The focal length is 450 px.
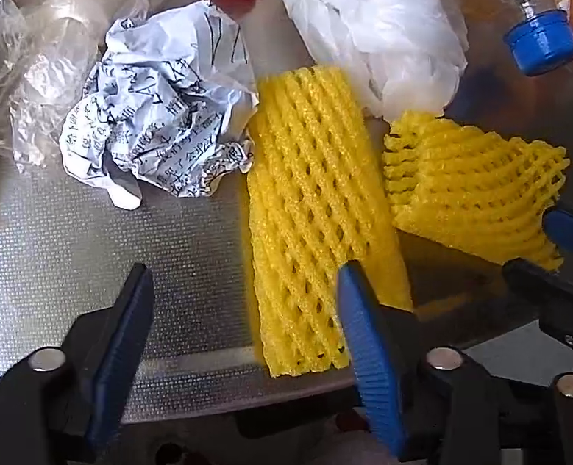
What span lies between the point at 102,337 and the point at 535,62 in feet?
0.580

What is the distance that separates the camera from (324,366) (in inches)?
5.01

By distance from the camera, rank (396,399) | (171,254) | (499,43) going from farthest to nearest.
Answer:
(499,43)
(171,254)
(396,399)

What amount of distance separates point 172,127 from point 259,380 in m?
0.089

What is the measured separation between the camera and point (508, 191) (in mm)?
143

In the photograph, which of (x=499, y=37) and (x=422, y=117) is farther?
(x=499, y=37)

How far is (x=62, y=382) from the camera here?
74 millimetres

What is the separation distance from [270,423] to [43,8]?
0.570m

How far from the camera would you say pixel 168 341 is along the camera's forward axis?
0.146 metres

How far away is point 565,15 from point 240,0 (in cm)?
13.7

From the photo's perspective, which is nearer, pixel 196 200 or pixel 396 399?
pixel 396 399

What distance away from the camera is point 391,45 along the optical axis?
0.132m

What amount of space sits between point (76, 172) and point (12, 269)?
0.155 feet

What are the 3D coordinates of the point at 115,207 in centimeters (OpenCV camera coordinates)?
(-5.9, -0.8, 14.8)

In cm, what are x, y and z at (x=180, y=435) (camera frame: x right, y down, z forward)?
(-21.1, 43.8, 87.3)

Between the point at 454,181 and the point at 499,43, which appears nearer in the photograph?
the point at 454,181

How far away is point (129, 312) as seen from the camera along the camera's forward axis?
0.097 meters

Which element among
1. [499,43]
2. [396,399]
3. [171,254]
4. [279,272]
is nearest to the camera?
[396,399]

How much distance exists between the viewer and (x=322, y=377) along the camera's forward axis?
154 millimetres

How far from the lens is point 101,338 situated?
0.282 feet

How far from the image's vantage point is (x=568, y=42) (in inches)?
5.73

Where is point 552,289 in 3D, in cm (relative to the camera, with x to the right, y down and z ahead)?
(9.2, 2.3, 13.7)

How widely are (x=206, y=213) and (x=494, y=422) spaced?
0.114m
